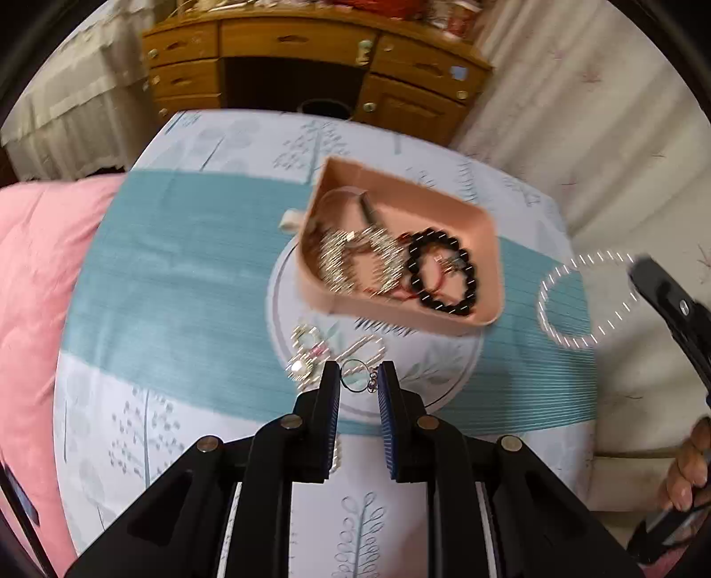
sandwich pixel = Not in the image
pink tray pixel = <485, 231>
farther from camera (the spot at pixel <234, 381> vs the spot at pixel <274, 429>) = The spot at pixel <234, 381>
